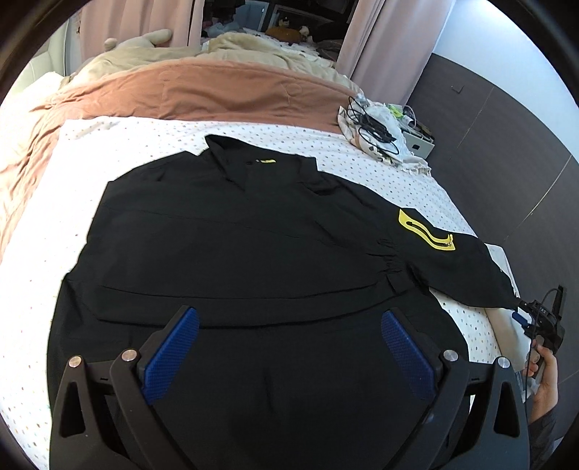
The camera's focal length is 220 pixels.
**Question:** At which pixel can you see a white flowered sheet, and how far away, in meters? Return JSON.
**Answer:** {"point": [359, 155], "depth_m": 0.57}

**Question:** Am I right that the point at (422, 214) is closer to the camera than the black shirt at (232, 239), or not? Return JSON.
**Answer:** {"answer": false}

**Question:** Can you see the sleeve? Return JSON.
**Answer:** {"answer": true}

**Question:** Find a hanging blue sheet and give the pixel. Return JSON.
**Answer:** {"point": null}

